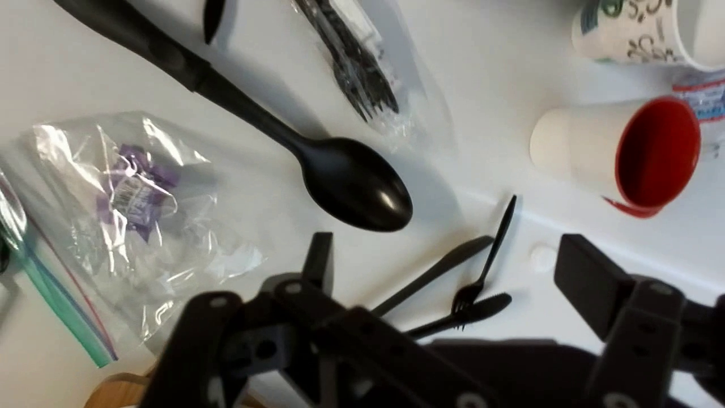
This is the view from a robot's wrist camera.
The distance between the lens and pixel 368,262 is 0.389 m.
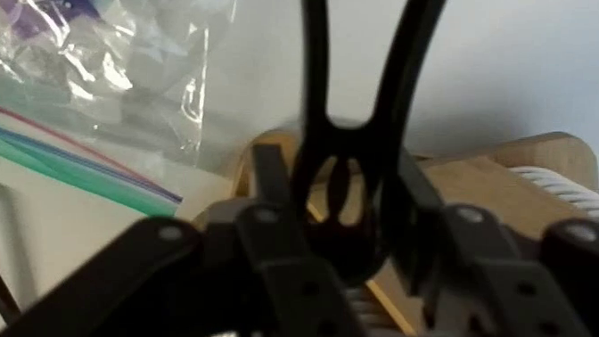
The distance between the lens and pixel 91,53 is 0.297 m.
